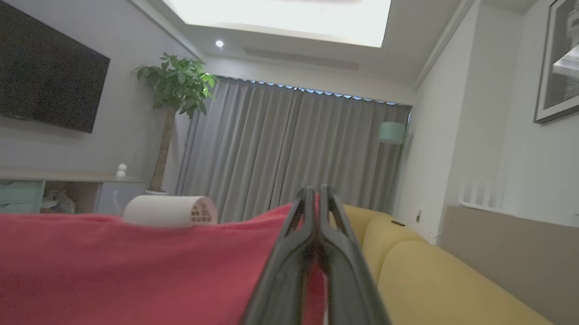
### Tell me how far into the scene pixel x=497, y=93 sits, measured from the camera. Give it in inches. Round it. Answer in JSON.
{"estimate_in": 60}

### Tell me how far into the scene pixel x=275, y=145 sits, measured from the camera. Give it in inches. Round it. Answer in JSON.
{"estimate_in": 148}

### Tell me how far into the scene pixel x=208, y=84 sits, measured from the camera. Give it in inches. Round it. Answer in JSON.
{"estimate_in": 135}

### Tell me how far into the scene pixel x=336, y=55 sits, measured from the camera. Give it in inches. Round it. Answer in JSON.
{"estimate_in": 129}

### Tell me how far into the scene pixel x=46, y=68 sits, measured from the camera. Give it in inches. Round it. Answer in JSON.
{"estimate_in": 85}

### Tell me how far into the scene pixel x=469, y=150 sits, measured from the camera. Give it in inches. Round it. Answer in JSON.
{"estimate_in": 60}

